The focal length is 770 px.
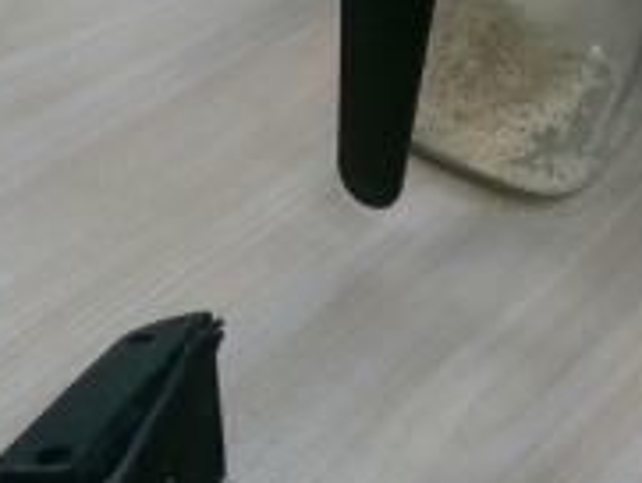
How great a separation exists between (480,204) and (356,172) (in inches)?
1.74

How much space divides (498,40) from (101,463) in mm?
128

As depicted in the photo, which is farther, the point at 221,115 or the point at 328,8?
the point at 328,8

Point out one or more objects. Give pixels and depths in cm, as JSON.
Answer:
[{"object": "jar", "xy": [526, 72], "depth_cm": 16.8}]

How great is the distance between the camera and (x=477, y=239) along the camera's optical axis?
185mm

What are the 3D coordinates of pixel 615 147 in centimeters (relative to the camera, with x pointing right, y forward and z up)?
(7.6, 19.3, 2.4)

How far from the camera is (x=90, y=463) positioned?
2.68 inches

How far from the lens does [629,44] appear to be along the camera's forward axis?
0.158m

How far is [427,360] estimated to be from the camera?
16.2 cm

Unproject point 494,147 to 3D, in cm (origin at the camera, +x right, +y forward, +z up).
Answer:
(4.3, 18.6, 2.3)

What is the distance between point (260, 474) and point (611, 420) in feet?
0.235

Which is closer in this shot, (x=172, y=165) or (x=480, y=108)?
(x=480, y=108)

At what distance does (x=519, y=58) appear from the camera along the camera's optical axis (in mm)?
166

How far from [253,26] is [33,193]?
0.085 metres

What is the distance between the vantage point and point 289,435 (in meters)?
0.153

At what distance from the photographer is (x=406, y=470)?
0.146m

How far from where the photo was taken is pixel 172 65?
0.232m
